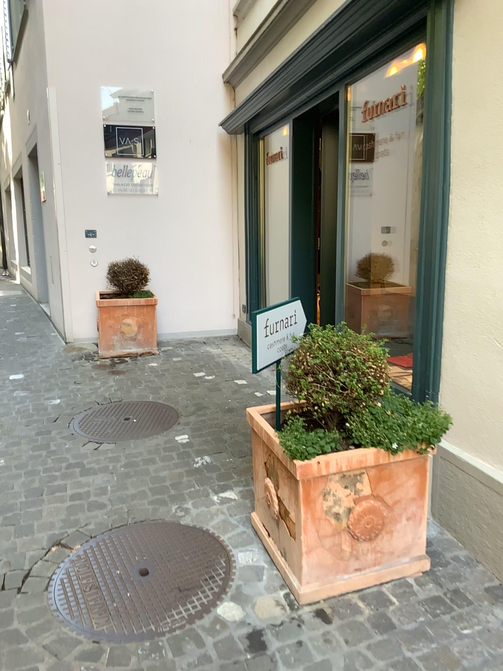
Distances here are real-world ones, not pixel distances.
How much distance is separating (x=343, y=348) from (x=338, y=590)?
35.0 inches

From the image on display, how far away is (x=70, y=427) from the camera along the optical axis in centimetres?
360

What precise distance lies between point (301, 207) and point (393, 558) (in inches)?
117

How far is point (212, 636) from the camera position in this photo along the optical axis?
190 centimetres

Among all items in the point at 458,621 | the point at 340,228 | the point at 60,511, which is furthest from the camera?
the point at 340,228

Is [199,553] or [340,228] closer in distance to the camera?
[199,553]

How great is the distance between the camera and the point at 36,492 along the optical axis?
9.22 feet

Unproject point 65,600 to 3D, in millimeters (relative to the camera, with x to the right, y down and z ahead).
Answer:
(-702, 1001, 2096)

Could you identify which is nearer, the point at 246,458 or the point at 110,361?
the point at 246,458

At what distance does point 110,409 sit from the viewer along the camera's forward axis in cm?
391

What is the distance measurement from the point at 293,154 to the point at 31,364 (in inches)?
114

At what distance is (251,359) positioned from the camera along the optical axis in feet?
6.79

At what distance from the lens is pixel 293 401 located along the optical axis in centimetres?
216

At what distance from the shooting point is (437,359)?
2.43 meters

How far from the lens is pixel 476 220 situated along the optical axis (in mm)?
2143

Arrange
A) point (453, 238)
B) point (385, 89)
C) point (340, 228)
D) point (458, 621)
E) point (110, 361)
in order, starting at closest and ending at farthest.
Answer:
point (458, 621)
point (453, 238)
point (385, 89)
point (340, 228)
point (110, 361)

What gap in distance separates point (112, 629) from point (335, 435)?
1032mm

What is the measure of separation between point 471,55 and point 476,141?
0.32m

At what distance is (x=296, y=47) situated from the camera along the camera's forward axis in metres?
3.81

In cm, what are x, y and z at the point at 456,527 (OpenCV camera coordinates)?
(85, 81, 235)

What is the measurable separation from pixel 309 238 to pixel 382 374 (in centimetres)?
251

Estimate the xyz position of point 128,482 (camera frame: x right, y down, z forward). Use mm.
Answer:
(-648, 776, 2914)

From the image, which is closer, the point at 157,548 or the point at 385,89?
the point at 157,548
